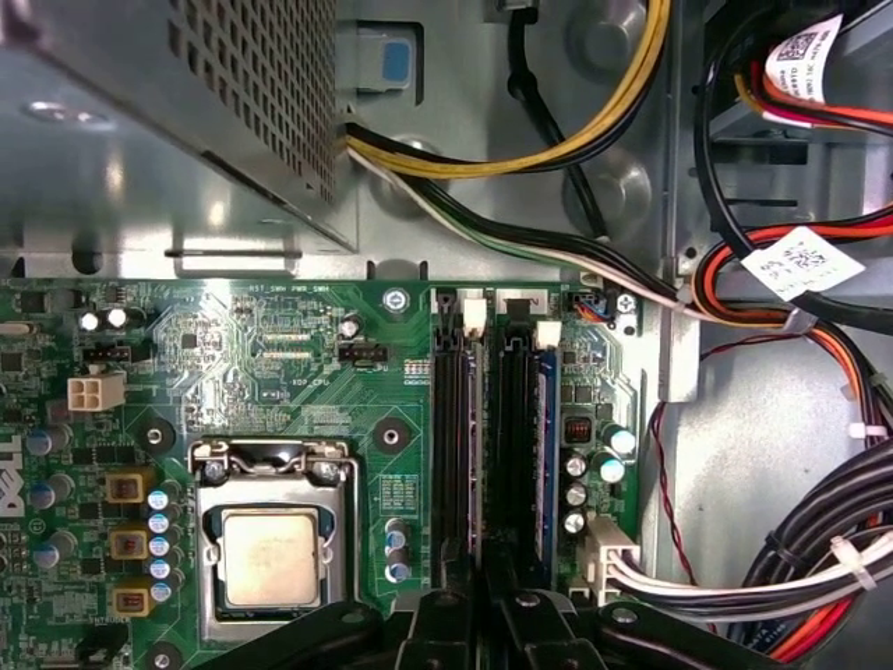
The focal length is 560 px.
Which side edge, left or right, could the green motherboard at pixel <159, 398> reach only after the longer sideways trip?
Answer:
right
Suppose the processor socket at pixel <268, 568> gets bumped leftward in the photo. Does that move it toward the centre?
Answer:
no
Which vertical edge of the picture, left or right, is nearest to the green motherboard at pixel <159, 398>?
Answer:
left
